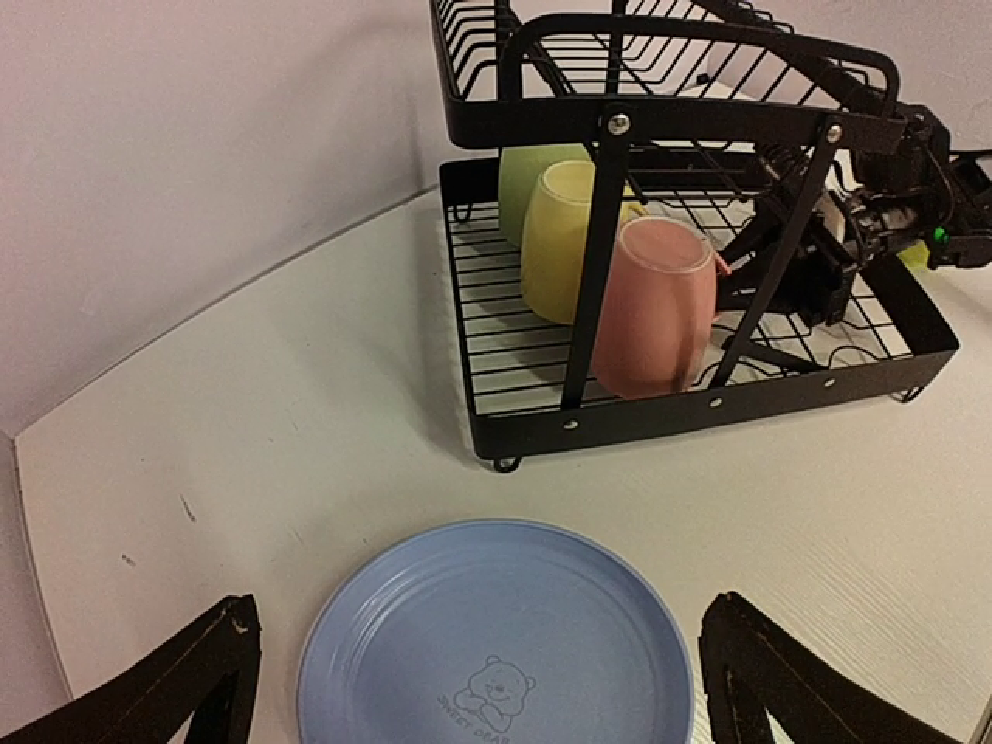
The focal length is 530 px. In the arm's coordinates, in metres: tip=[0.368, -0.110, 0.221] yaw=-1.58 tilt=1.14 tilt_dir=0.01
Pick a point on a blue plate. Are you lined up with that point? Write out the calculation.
Blue plate: pixel (493, 642)
Where the gripper would land if lowered straight down: (494, 698)
Offset right in the picture ≈ -0.001 m
Offset up in the picture ≈ 0.032 m
Picture right, in the arm's axes = (cos(yaw), sin(yaw)) = (cos(-1.58), sin(-1.58)) = (-0.009, -1.000)
Picture up, in the arm's axes = (-sin(yaw), cos(yaw)) = (1.000, -0.009)
Move = offset right · picture right + offset up · picture up = -0.001 · (-0.009, -1.000) + 0.032 · (1.000, -0.009) = (0.032, 0.001) m
New position = tip + move = (0.368, -0.110) + (0.032, 0.001) = (0.400, -0.109) m
Length of the move = √(0.032² + 0.001²) = 0.032 m
Lined up (within 0.02 m)? 0.032 ≥ 0.02, so no
